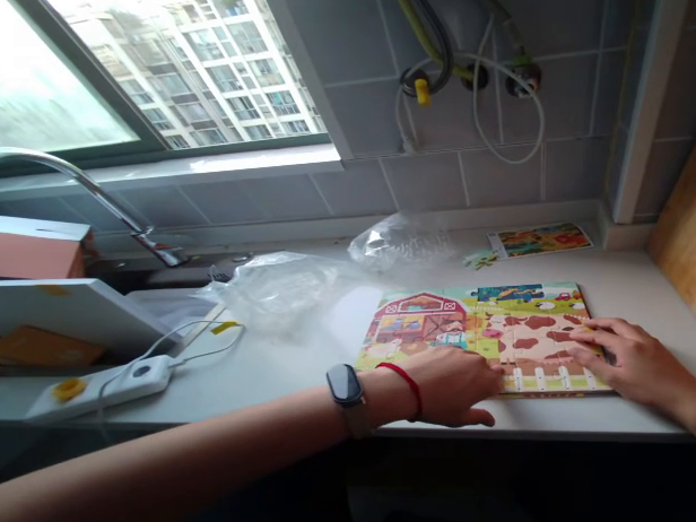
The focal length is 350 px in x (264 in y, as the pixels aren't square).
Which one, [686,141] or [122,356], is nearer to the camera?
[686,141]

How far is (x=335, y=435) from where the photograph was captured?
10.17 inches

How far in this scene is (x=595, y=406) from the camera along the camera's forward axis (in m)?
0.295

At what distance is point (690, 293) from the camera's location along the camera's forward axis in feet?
1.136

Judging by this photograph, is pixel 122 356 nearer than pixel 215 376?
No

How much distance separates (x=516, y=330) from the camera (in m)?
0.422

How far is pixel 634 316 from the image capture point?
374mm

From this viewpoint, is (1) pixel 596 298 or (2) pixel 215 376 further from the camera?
(2) pixel 215 376

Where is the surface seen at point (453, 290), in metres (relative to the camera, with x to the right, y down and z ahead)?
(0.167, 0.063, 0.548)

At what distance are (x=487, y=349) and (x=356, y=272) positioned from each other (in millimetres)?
330

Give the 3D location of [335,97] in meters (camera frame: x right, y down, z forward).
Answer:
(-0.013, -0.354, 0.630)

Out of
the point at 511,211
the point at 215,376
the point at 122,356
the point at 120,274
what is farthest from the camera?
the point at 120,274

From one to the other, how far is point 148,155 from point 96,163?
0.133 m

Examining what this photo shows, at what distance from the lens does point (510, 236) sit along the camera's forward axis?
25.38 inches

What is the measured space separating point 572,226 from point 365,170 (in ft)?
1.426

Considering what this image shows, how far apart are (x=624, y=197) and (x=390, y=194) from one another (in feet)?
1.457

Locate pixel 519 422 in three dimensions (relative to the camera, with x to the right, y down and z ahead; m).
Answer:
(0.170, 0.222, 0.317)

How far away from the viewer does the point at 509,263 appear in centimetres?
57.2

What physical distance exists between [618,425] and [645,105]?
50.0 cm

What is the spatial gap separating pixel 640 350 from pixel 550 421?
5.29 inches

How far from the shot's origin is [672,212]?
401 mm

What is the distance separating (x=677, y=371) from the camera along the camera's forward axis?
0.822 ft

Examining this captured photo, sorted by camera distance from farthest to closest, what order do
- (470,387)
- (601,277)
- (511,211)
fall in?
1. (511,211)
2. (601,277)
3. (470,387)
